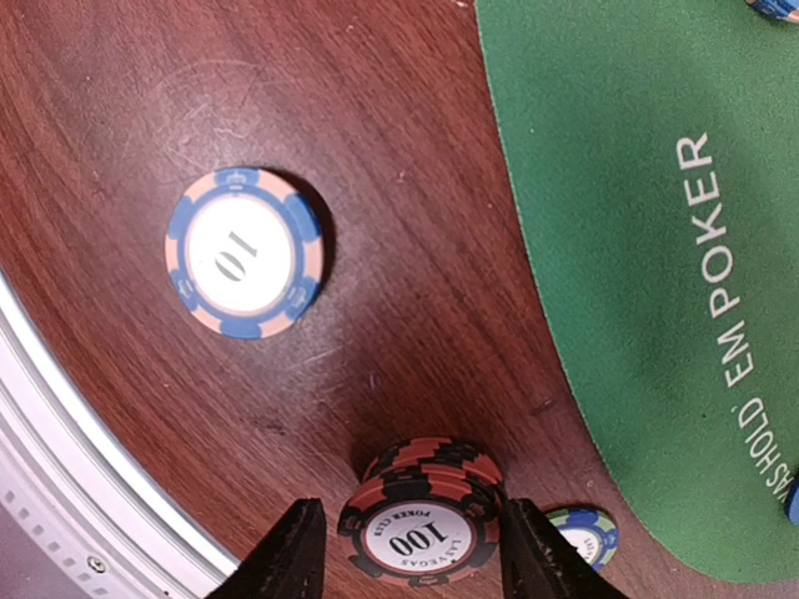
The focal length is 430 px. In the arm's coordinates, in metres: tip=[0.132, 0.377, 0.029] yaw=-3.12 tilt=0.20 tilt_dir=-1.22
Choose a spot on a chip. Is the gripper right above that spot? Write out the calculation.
Chip: pixel (245, 255)
Where the gripper would land: (412, 523)
Offset right in the picture: about -0.037 m
Offset up in the picture: about 0.064 m
Picture right, in the arm's axes = (cos(yaw), sin(yaw)) = (cos(-3.12), sin(-3.12)) = (-1.000, -0.022)
Picture up, in the arm's axes = (-sin(yaw), cos(yaw)) = (0.022, -1.000)
Move = offset right * picture right + offset up * picture up = -0.037 * (-1.000, -0.022) + 0.064 * (0.022, -1.000) = (0.038, -0.063) m
Goal = tip + move = (0.132, 0.377) + (0.038, -0.063) = (0.170, 0.314) m
Length of the move = sqrt(0.038^2 + (-0.063)^2) = 0.074 m
Lined up (within 0.02 m)? 0.074 >= 0.02, so no
